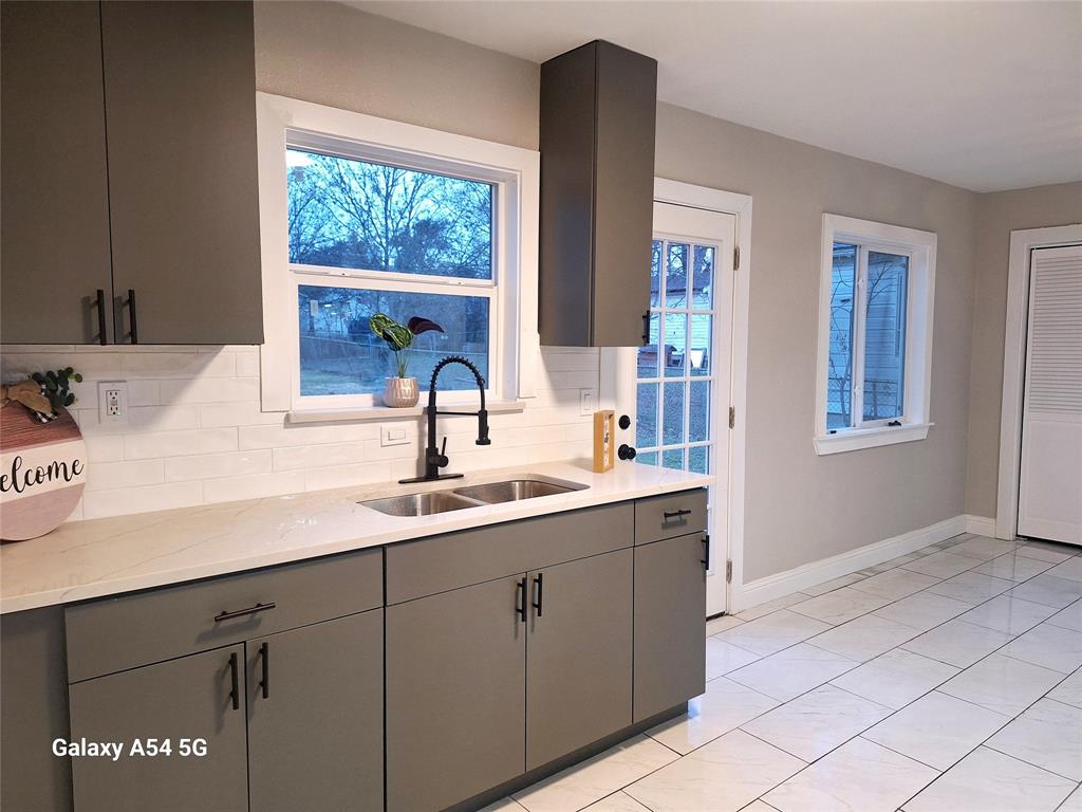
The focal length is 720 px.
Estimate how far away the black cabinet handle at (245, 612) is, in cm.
164.1
